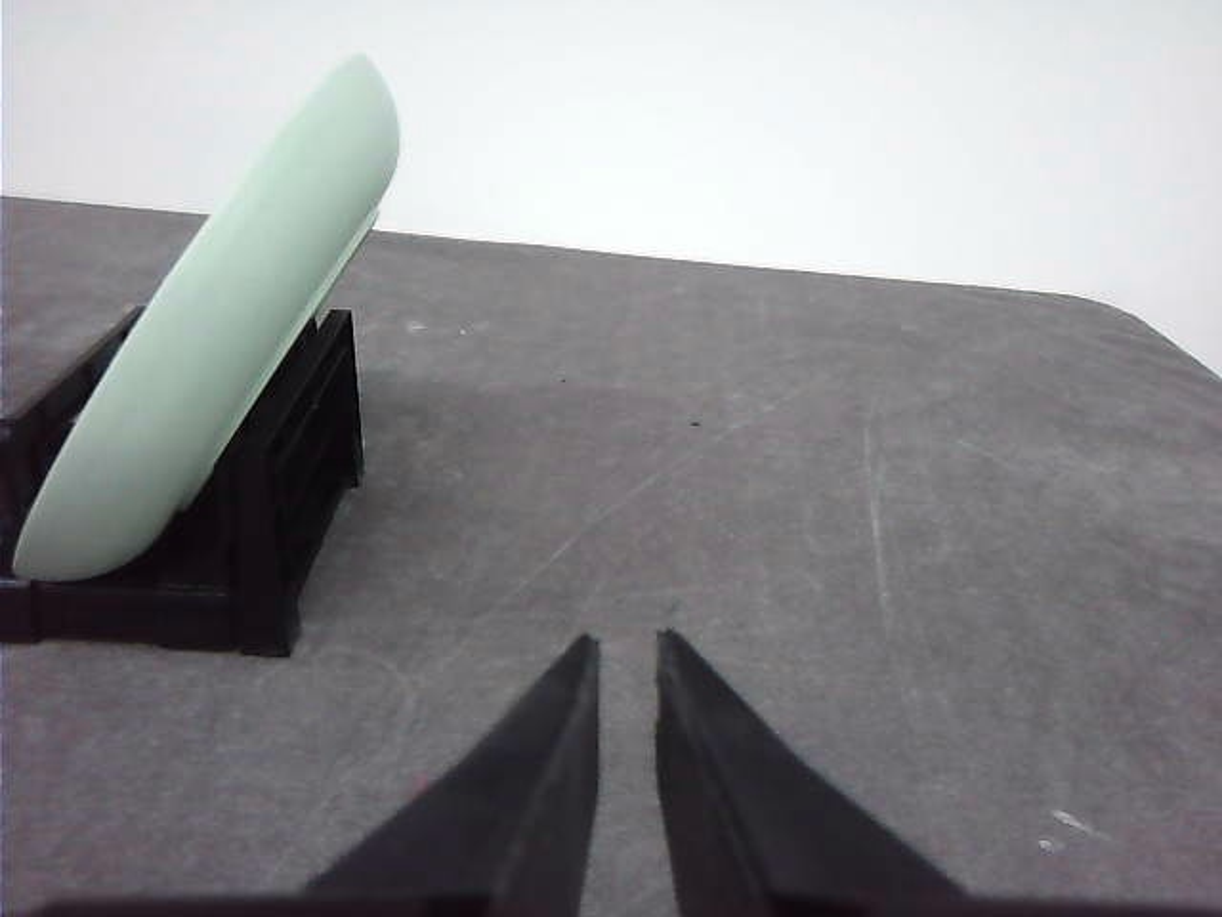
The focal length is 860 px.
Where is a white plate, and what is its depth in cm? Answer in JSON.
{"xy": [252, 277], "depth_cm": 21.4}
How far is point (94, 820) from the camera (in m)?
0.232
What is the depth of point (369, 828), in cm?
23.9
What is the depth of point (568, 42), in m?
0.635
